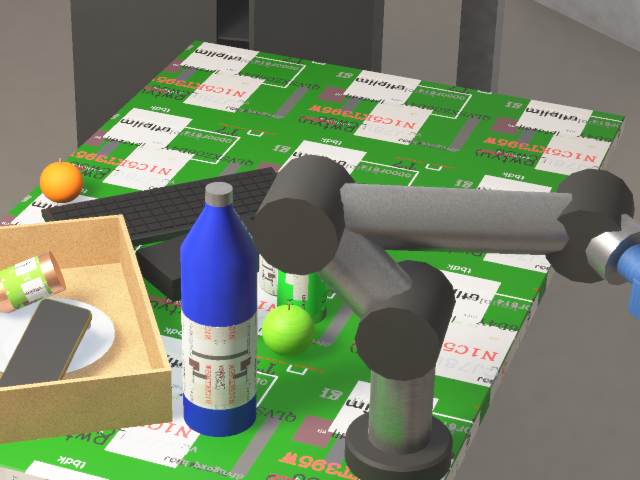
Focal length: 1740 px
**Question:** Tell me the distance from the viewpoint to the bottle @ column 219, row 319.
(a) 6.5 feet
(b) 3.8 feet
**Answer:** a

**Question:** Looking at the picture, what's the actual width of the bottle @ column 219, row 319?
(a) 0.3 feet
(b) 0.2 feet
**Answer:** a

